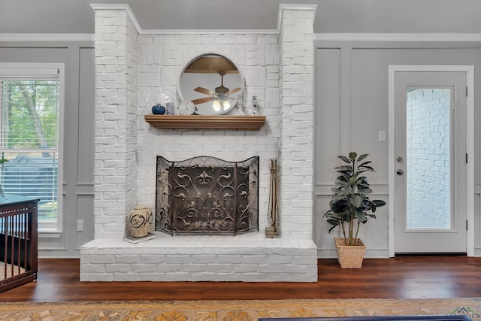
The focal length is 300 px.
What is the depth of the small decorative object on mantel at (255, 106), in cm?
298.3
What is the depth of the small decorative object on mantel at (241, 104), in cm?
298.6
